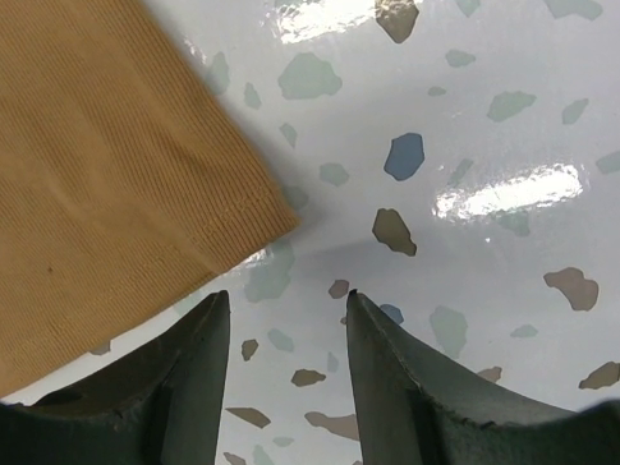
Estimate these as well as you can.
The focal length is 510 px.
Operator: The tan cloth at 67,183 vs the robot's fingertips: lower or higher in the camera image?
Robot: higher
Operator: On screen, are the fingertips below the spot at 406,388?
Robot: no
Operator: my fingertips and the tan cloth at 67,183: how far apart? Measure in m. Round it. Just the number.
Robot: 0.10
